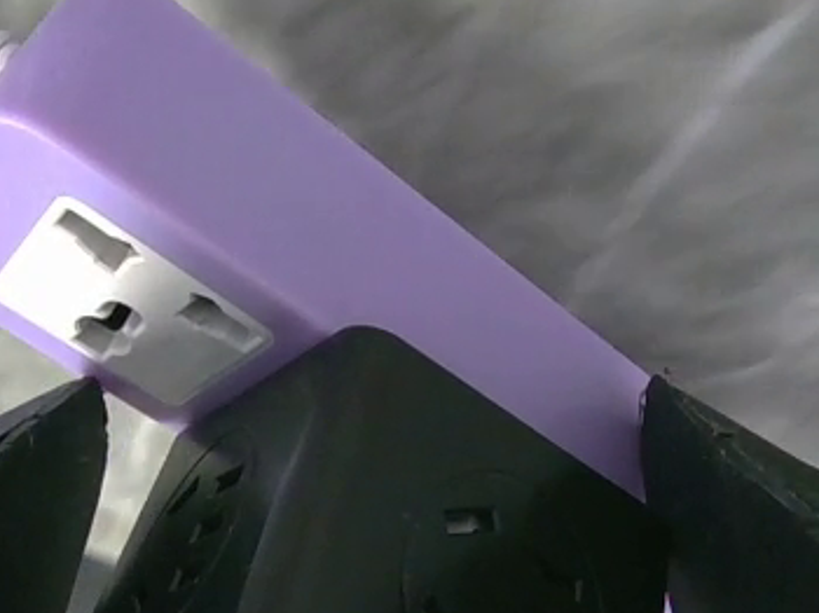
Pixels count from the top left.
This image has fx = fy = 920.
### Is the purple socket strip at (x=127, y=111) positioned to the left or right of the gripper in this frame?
Left, no doubt.

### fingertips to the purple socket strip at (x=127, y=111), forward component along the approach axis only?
6 millimetres from the fingertips.

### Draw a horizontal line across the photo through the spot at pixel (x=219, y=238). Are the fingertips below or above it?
The fingertips appear below the spot at pixel (x=219, y=238) in the photo.

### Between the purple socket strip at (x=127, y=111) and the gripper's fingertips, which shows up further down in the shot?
The gripper's fingertips are further down in the shot.

